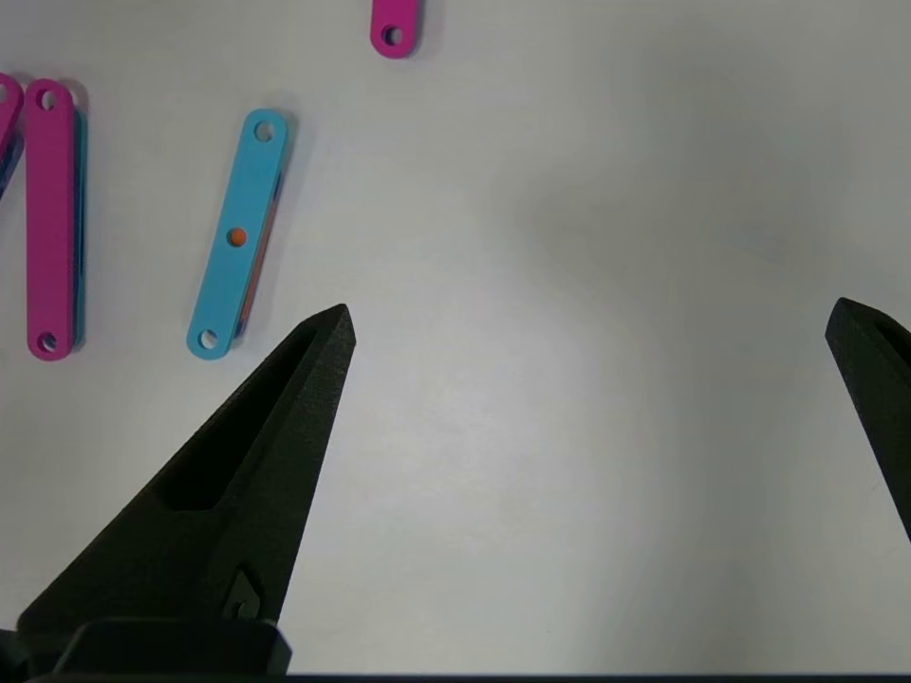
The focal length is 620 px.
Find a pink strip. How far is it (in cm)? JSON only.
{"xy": [47, 115], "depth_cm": 28.0}
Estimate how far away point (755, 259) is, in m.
0.298
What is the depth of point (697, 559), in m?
0.314
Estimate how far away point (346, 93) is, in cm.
29.0
